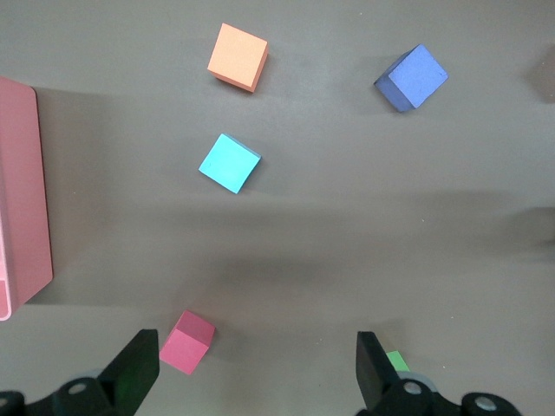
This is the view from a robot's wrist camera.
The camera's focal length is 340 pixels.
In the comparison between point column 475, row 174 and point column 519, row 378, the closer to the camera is point column 475, row 174.
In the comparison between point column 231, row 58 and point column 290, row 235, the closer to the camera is point column 231, row 58.
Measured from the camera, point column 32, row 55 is 47 centimetres away.
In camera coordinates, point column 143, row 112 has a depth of 49 centimetres.
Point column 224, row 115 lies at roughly 50 centimetres from the camera.
